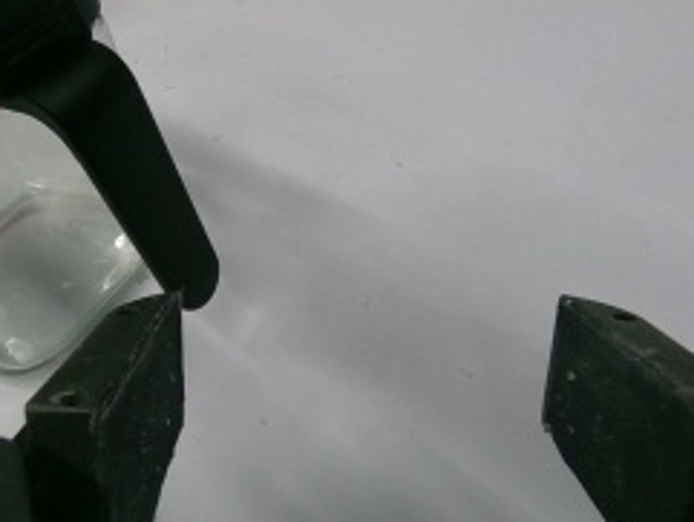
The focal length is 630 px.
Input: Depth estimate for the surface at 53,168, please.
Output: It's 21 cm away.
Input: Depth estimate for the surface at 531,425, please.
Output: It's 14 cm away.
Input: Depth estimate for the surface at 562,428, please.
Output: It's 9 cm away.
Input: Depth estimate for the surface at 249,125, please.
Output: It's 22 cm away.
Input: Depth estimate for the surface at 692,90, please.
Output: It's 21 cm away.
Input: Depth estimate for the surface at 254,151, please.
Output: It's 21 cm away.
